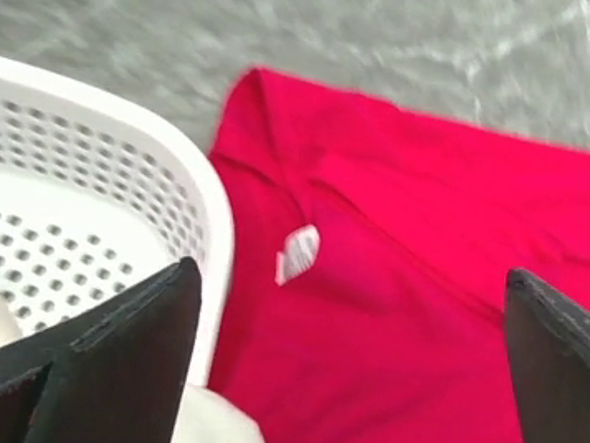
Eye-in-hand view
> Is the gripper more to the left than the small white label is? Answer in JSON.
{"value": false}
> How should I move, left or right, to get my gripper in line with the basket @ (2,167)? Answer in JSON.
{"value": "left"}
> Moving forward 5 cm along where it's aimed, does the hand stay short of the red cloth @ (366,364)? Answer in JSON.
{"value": true}
